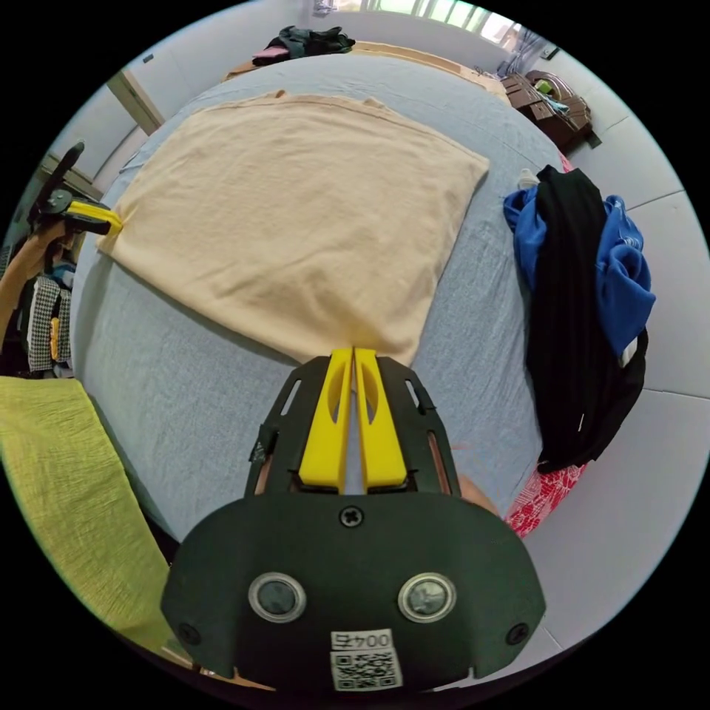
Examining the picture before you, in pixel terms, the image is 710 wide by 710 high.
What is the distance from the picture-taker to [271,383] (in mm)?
212

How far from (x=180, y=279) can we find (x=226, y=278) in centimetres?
7.0

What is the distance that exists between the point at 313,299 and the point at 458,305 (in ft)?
0.539

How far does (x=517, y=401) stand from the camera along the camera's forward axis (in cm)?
23.4

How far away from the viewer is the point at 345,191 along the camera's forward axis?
0.623ft

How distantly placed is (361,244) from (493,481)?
0.362 metres

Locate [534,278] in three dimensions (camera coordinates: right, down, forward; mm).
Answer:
(234, -108, 198)

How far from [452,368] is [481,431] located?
0.319ft

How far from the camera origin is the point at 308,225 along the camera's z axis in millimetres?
191

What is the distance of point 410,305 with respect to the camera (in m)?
0.194

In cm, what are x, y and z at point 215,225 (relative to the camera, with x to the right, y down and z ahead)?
(-16.9, -16.2, 18.2)

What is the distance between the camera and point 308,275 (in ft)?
0.619

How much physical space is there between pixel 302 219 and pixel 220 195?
13.1 centimetres

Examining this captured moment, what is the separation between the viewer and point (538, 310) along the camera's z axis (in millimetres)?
212

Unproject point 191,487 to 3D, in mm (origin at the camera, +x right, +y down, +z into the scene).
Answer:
(-241, 185, 209)

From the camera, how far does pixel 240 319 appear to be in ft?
0.615

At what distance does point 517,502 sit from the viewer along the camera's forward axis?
0.249 metres

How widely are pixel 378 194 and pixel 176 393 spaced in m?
0.345
